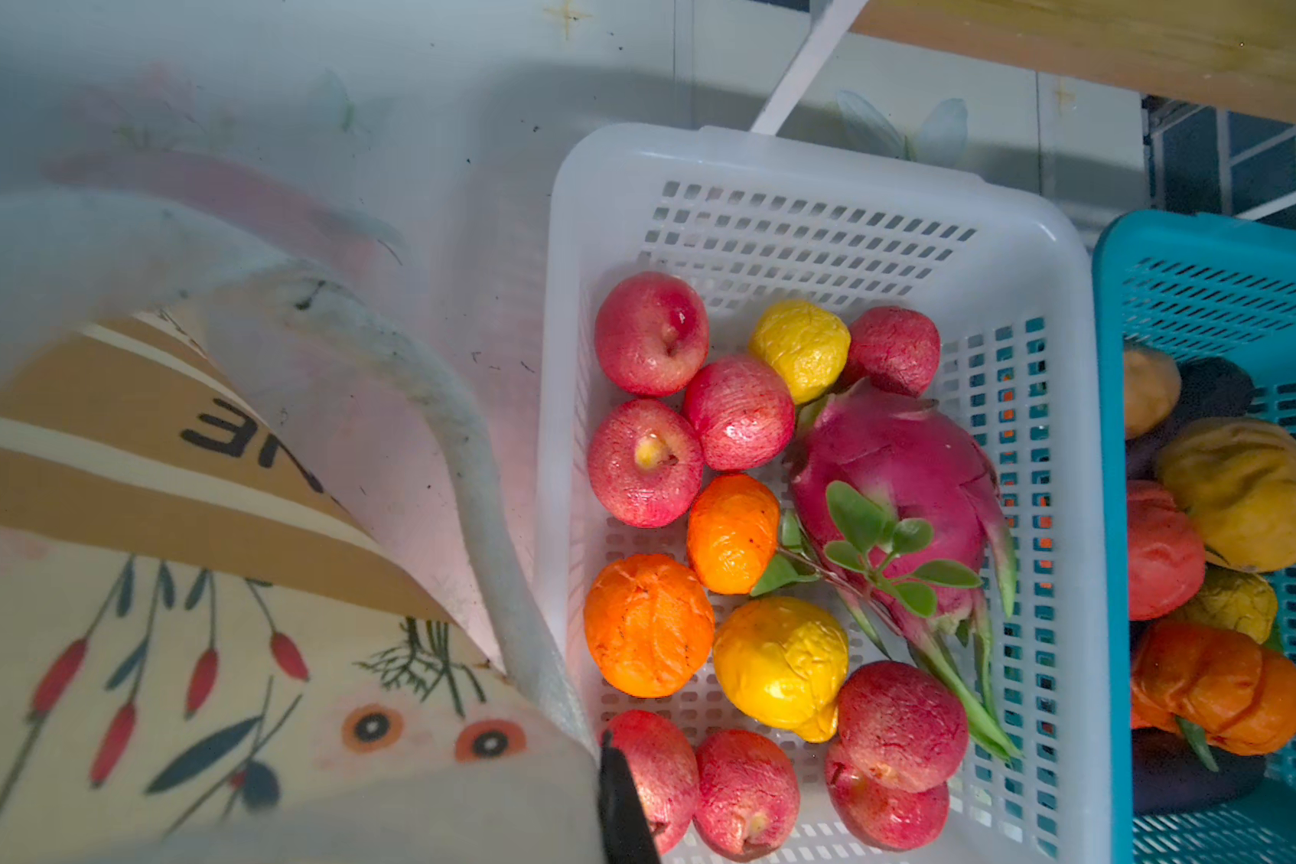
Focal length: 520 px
[INFO] the apple at pixel (649, 317) span across (cm): 6
[INFO] the apple at pixel (649, 317) z distance from camera (cm): 25
[INFO] closer: the white basket at pixel (767, 218) or the teal basket at pixel (1200, 282): white basket
[INFO] point-to-point distance the white basket at pixel (767, 218)–the apple at pixel (649, 317) (cm): 7
